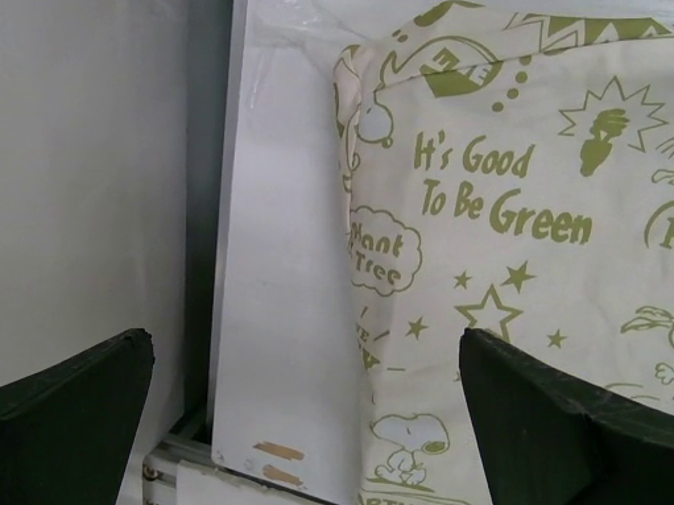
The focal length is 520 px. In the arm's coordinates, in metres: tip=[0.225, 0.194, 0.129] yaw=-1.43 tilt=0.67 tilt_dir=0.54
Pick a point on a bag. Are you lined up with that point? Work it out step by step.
Bag: pixel (530, 223)
Spot straight below the gripper: (366, 268)
Error right in the image ~ 0.066 m
Error up in the image ~ 0.022 m
Image right, in the arm's axes = (cos(yaw), sin(yaw)) = (cos(-1.43), sin(-1.43)) = (0.140, -0.990)
Image up, in the arm's axes = (-sin(yaw), cos(yaw)) = (0.990, 0.140)
Move = error right * image right + error up * image up = 0.066 * (0.140, -0.990) + 0.022 * (0.990, 0.140) = (0.031, -0.062) m
New position = tip + move = (0.225, 0.194) + (0.031, -0.062) = (0.256, 0.132) m
Distance to move = sqrt(0.031**2 + (-0.062)**2) = 0.069 m
Lined up (within 0.02 m)? 0.069 >= 0.02, so no
